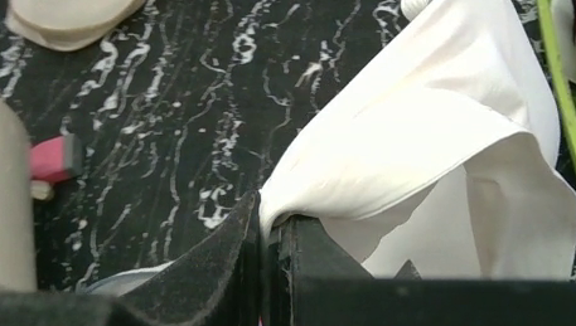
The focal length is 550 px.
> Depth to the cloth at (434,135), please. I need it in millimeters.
138 mm
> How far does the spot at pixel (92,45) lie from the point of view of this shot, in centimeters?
65.3 cm
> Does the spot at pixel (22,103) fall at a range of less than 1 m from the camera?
yes
